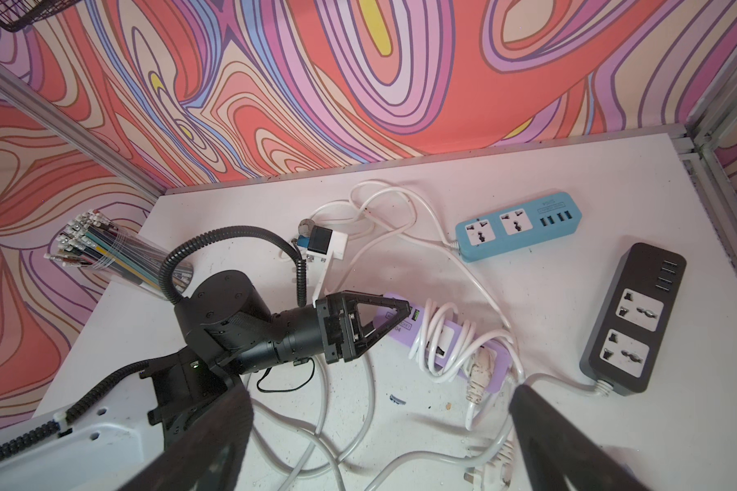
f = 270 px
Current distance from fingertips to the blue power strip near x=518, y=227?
The fingertips are 36.2 centimetres from the blue power strip near x=518, y=227.
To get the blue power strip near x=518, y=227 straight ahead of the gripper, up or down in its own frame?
For pointing at the blue power strip near x=518, y=227, the required vertical shift in the tool frame is down.
